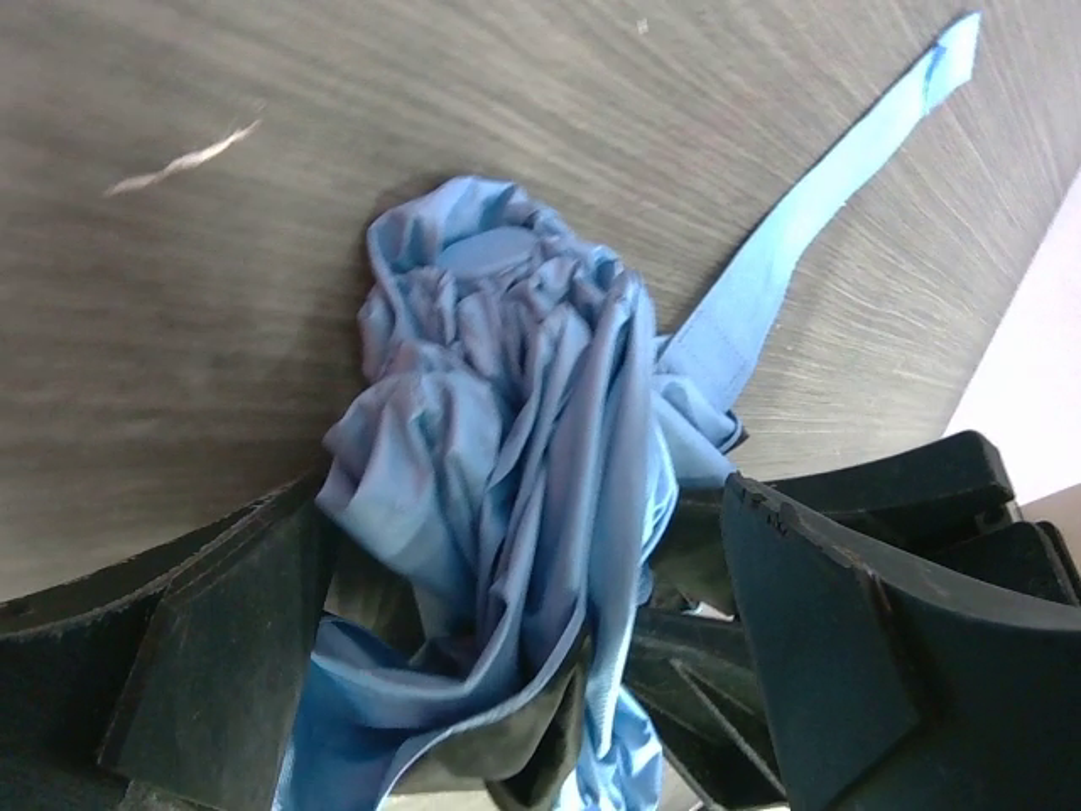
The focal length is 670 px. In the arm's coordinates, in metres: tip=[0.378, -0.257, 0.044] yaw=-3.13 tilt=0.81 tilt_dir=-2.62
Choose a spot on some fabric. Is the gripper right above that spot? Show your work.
Fabric: at (527, 431)
Going straight down, the gripper lands at: (439, 432)
Gap right in the picture: about -0.009 m (measured parallel to the ground, though from here the point appears right of the landing spot)
Gap up in the picture: about 0.023 m
Picture right, in the arm's axes = (cos(yaw), sin(yaw)) = (cos(-3.13), sin(-3.13)) = (-1.000, -0.012)
Picture up, in the arm's axes = (-sin(yaw), cos(yaw)) = (0.012, -1.000)
Move = gap right * picture right + gap up * picture up = -0.009 * (-1.000, -0.012) + 0.023 * (0.012, -1.000) = (0.009, -0.023) m
Target = tip + move = (0.378, -0.257) + (0.009, -0.023) = (0.387, -0.280) m
Distance to move = sqrt(0.009^2 + (-0.023)^2) = 0.025 m
Lined up (within 0.02 m)? 0.025 >= 0.02, so no
